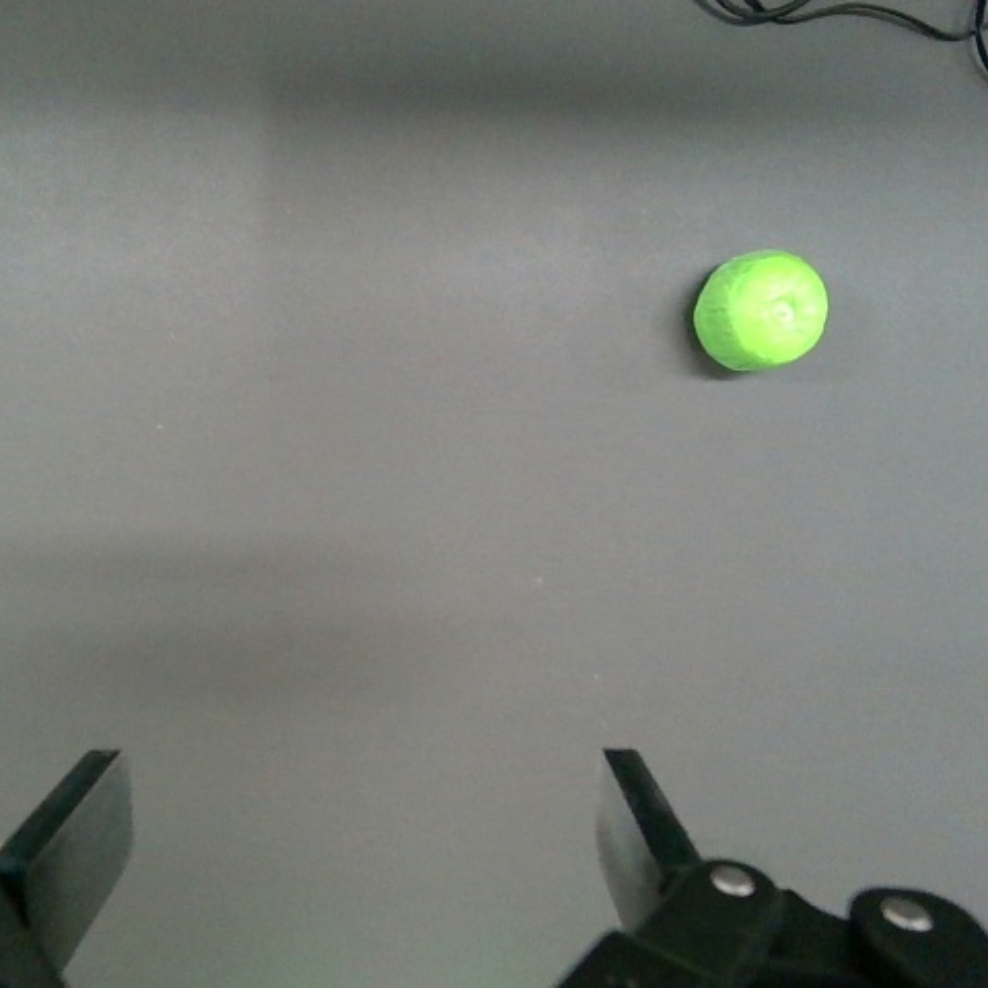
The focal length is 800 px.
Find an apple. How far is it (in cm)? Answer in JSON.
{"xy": [762, 311], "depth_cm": 46.8}
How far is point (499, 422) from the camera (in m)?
0.549
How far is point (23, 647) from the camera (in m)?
0.596
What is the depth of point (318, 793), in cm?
61.1
